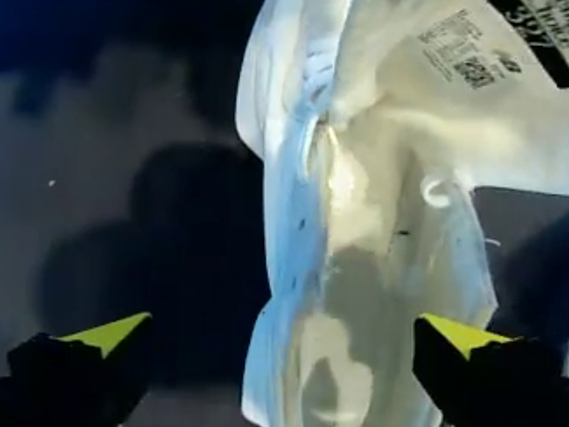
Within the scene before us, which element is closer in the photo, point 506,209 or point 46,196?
point 46,196

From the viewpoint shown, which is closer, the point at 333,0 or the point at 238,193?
the point at 333,0

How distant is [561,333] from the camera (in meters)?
0.23

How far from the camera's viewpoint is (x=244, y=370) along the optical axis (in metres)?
0.21

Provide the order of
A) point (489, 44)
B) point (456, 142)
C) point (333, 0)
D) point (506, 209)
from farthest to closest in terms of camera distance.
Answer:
point (506, 209) > point (333, 0) > point (456, 142) > point (489, 44)

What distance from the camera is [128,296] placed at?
19.9cm

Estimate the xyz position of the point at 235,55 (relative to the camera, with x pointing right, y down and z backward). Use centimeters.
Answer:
(-2.9, -9.3, -20.2)

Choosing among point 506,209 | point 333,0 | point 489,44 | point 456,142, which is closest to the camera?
point 489,44

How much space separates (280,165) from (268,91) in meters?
0.04

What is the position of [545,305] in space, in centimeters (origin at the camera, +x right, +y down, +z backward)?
(20.1, 7.6, -23.0)

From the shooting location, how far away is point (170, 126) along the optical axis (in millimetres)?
199

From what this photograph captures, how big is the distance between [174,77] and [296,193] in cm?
13.1

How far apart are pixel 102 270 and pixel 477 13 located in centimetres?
21.3

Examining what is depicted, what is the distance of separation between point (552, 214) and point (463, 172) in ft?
0.63

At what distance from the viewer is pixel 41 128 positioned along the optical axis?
19.0 cm

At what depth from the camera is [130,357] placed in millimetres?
88

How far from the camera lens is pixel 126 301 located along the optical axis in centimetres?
19.9

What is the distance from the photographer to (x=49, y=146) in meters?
0.19

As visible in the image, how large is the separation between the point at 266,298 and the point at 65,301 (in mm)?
124

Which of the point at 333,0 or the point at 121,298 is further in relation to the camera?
the point at 121,298

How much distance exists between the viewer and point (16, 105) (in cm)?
18.7

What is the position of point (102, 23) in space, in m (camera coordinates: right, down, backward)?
(-0.117, -0.118, -0.192)

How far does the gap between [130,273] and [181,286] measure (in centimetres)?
3.1
